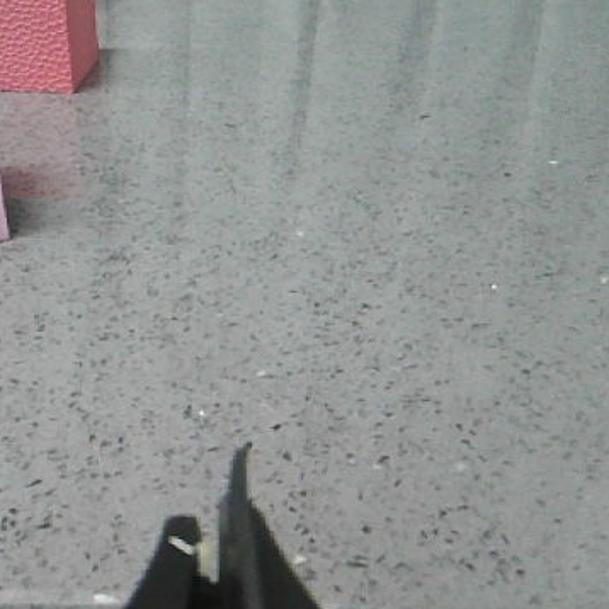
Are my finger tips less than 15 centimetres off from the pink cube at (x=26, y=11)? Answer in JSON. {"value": false}
